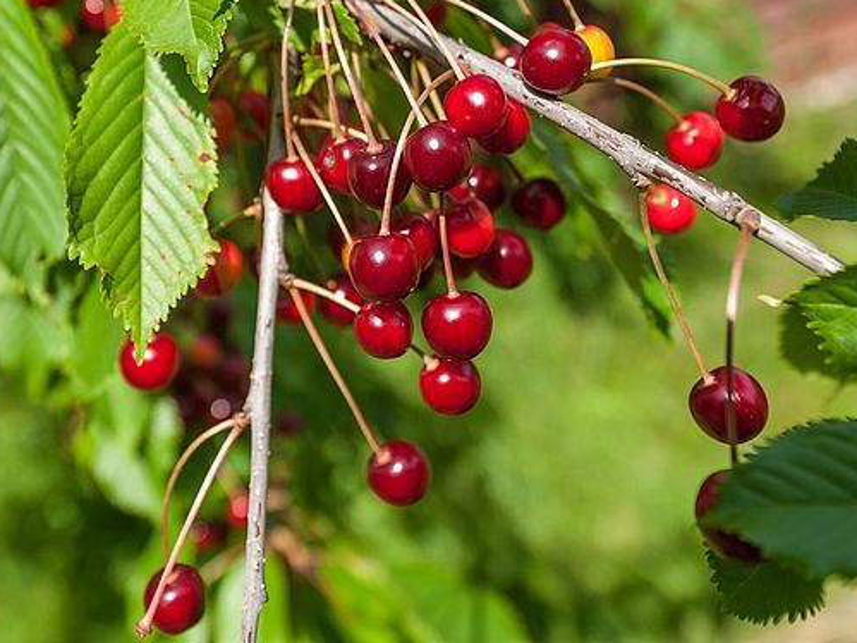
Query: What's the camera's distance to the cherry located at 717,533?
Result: 16 inches
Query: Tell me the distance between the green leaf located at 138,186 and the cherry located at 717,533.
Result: 7 inches
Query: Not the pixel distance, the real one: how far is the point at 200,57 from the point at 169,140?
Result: 2 inches
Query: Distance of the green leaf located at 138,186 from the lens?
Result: 20 inches
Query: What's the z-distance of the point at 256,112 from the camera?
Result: 22 inches
